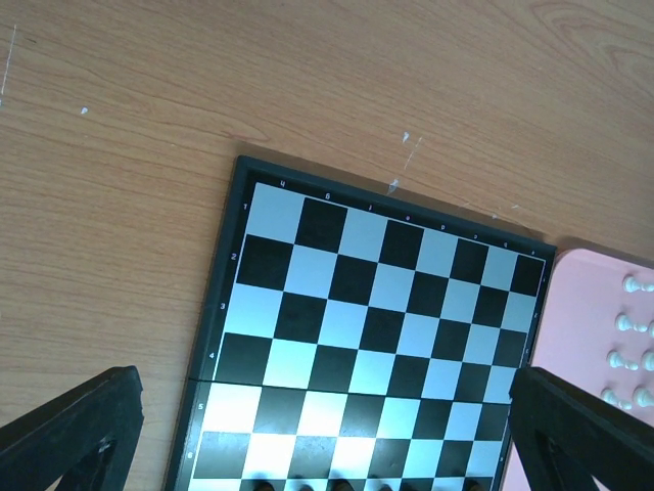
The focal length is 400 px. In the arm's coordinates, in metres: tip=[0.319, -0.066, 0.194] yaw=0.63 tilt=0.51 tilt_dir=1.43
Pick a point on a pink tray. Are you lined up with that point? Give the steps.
Pink tray: at (587, 296)
Going straight down, the gripper lands at: (228, 284)
Gap right in the picture ≈ 0.339 m
Gap up in the picture ≈ -0.034 m
Picture right, in the arm's axes = (cos(yaw), sin(yaw)) = (cos(0.63), sin(0.63)) = (0.808, 0.589)
Picture up, in the arm's axes = (-sin(yaw), cos(yaw)) = (-0.589, 0.808)
Move = gap right * picture right + gap up * picture up = 0.339 * (0.808, 0.589) + (-0.034) * (-0.589, 0.808) = (0.294, 0.172) m
New position = tip + move = (0.319, -0.066) + (0.294, 0.172) = (0.613, 0.106) m
Distance to move = sqrt(0.294^2 + 0.172^2) = 0.341 m
Lined up (within 0.02 m)? 0.341 >= 0.02, so no
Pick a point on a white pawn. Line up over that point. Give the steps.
White pawn: at (614, 358)
Going straight down, the gripper lands at: (228, 284)
Gap right in the picture ≈ 0.382 m
Gap up in the picture ≈ -0.100 m
Picture right, in the arm's axes = (cos(yaw), sin(yaw)) = (cos(0.63), sin(0.63)) = (0.808, 0.589)
Picture up, in the arm's axes = (-sin(yaw), cos(yaw)) = (-0.589, 0.808)
Move = gap right * picture right + gap up * picture up = 0.382 * (0.808, 0.589) + (-0.100) * (-0.589, 0.808) = (0.368, 0.144) m
New position = tip + move = (0.319, -0.066) + (0.368, 0.144) = (0.687, 0.078) m
Distance to move = sqrt(0.368^2 + 0.144^2) = 0.395 m
Lined up before moving (within 0.02 m)? 0.395 >= 0.02, so no
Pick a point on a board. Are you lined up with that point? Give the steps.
Board: at (369, 322)
Going straight down, the gripper lands at: (228, 284)
Gap right in the picture ≈ 0.098 m
Gap up in the picture ≈ -0.033 m
Picture right, in the arm's axes = (cos(yaw), sin(yaw)) = (cos(0.63), sin(0.63)) = (0.808, 0.589)
Picture up, in the arm's axes = (-sin(yaw), cos(yaw)) = (-0.589, 0.808)
Move = gap right * picture right + gap up * picture up = 0.098 * (0.808, 0.589) + (-0.033) * (-0.589, 0.808) = (0.099, 0.031) m
New position = tip + move = (0.319, -0.066) + (0.099, 0.031) = (0.418, -0.035) m
Distance to move = sqrt(0.099^2 + 0.031^2) = 0.104 m
Lined up (within 0.02 m)? 0.104 >= 0.02, so no
